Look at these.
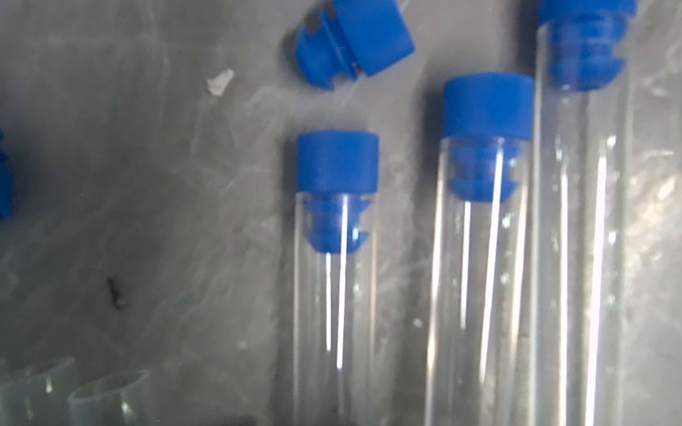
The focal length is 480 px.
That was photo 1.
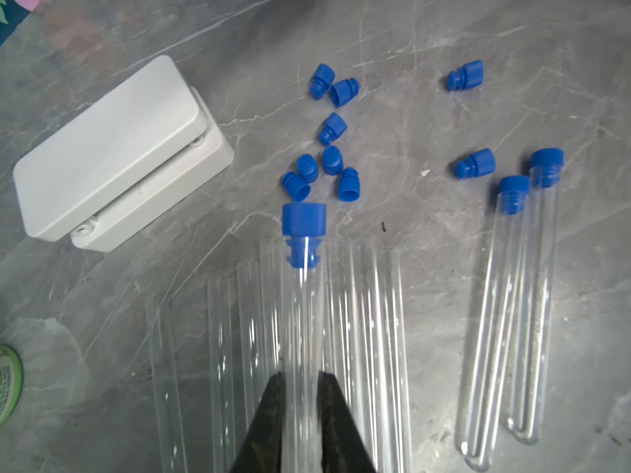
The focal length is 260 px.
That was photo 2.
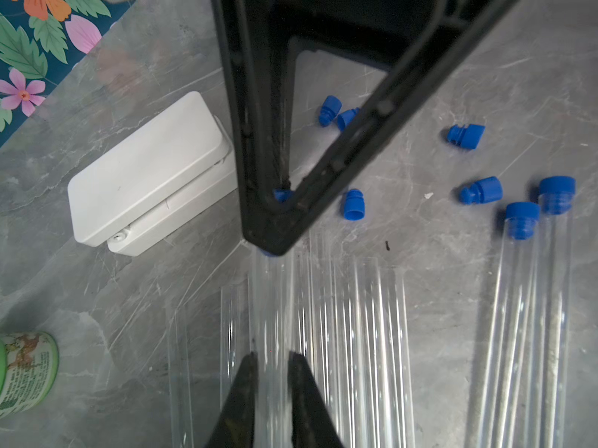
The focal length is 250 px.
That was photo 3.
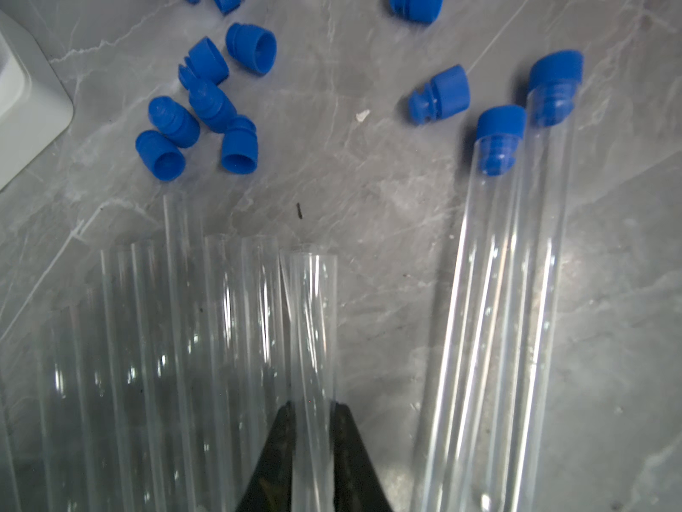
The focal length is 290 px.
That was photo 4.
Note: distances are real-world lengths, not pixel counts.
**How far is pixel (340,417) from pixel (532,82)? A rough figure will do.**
13 cm

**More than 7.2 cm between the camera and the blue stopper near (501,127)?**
Yes

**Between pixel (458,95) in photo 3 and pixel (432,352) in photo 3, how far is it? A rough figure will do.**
18 cm

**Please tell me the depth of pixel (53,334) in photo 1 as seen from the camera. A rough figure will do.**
10 cm

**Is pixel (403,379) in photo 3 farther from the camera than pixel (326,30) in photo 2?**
No

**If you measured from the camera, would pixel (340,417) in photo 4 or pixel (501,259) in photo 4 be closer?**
Pixel (340,417) in photo 4

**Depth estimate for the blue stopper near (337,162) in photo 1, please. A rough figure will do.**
9 cm

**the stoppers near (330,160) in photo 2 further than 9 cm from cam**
Yes

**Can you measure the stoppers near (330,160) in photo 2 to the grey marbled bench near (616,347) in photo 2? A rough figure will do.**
19 cm

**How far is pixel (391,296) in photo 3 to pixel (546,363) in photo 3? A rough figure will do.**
9 cm

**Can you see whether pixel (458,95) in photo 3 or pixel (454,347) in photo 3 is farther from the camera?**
Pixel (458,95) in photo 3

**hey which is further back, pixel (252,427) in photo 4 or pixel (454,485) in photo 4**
Pixel (252,427) in photo 4

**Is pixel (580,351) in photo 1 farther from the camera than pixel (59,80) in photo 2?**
No

